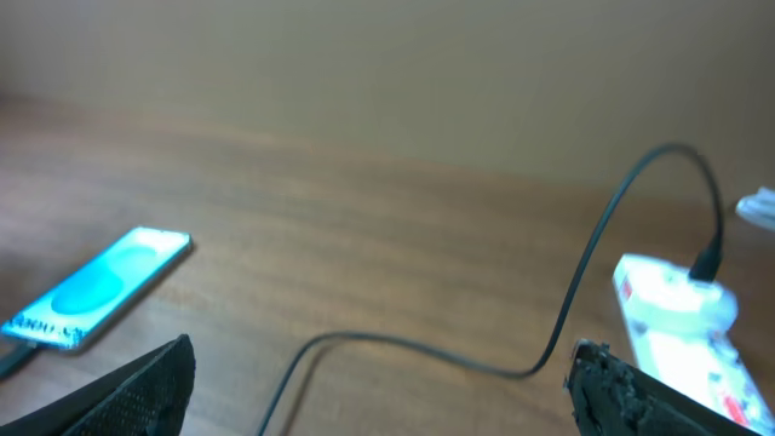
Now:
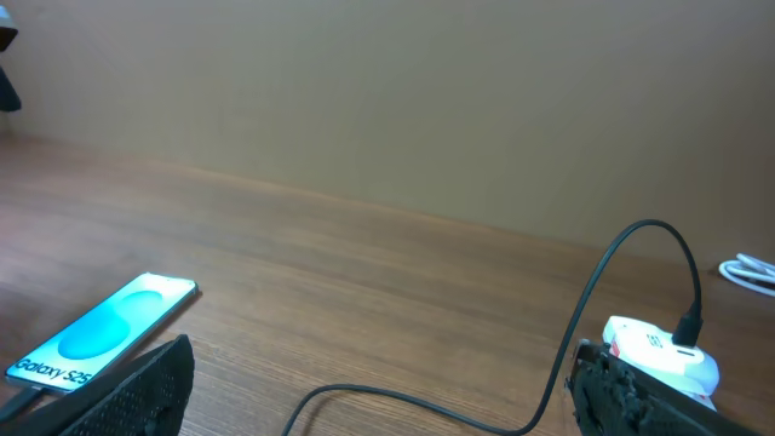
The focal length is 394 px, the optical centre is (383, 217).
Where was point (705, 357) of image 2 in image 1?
[723, 293]
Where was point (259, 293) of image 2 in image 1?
[256, 246]
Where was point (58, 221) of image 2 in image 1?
[48, 181]
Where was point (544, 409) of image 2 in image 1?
[551, 351]
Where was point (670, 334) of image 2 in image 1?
[686, 270]
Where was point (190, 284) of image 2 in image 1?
[185, 237]
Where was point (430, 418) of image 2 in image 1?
[433, 363]
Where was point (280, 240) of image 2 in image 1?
[277, 192]
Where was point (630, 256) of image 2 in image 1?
[643, 197]
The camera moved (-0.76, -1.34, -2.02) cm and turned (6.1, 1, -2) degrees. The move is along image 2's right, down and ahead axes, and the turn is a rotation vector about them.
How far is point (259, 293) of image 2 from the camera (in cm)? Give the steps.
In image 1: (256, 246)
Lens distortion: small
With the camera's turn undone = (256, 246) rotated by (-6.1, -1, 2) degrees = (245, 284)
Parallax in x = 245 - 259 = -14 px
Pixels from centre = 245 - 383 = -138 px
Depth = (focal length * move right - pixels from centre * move ahead) / parallax = (394 * (-0.76) - (-138) * (-2.02)) / (-14) = (-299.44 - 278.76) / (-14) = -578.2 / (-14) = 41.3 cm
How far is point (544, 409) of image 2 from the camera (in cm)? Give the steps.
In image 1: (551, 351)
Lens distortion: small
With the camera's turn undone = (551, 351) rotated by (-6.1, -1, 2) degrees = (544, 405)
Parallax in y = 405 - 409 = -4 px, too small to triangulate
Depth: about 31.3 cm
